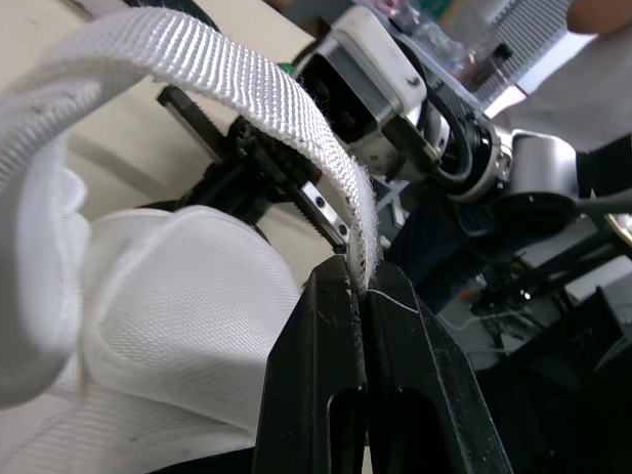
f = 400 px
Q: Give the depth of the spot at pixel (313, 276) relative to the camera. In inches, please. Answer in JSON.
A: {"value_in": 3.0}
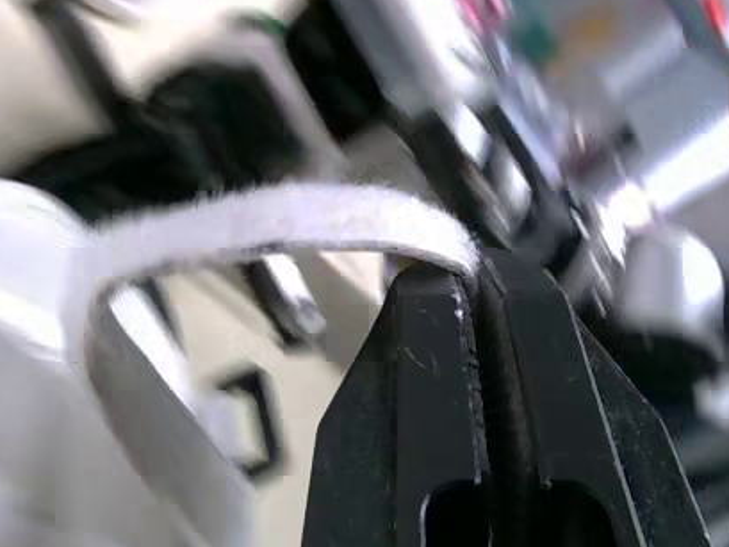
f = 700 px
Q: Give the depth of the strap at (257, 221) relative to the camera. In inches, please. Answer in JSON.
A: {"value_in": 2.8}
